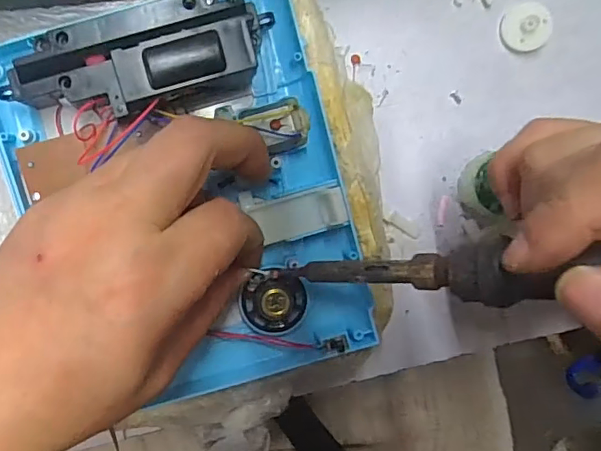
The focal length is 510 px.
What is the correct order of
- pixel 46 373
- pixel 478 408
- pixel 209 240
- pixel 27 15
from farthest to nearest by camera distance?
pixel 478 408
pixel 27 15
pixel 209 240
pixel 46 373

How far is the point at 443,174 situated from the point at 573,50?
88 mm

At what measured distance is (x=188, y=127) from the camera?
0.17 m

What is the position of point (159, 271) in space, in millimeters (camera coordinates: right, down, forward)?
(-43, 14, 151)

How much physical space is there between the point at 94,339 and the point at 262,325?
9.5 centimetres

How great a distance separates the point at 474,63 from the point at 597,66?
62 millimetres

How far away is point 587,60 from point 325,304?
7.22 inches

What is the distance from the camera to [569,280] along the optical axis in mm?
155

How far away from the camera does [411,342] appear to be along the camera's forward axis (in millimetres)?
281

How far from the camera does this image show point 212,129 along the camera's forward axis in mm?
170

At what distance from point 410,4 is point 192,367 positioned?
0.20 metres

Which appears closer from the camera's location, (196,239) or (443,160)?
(196,239)

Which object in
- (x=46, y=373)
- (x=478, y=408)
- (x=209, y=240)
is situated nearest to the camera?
(x=46, y=373)

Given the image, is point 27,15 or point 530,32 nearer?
point 27,15

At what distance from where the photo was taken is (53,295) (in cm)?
14.5

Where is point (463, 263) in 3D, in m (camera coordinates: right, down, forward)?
(0.051, 0.012, 0.175)

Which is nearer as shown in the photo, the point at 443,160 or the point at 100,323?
the point at 100,323

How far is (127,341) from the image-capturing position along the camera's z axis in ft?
0.48

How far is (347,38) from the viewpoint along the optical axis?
261 millimetres

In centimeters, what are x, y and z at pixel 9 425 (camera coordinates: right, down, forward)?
(-8.8, 6.1, 14.3)

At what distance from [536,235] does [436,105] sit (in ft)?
0.43

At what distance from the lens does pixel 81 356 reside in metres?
0.14

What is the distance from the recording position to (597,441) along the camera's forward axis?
886mm
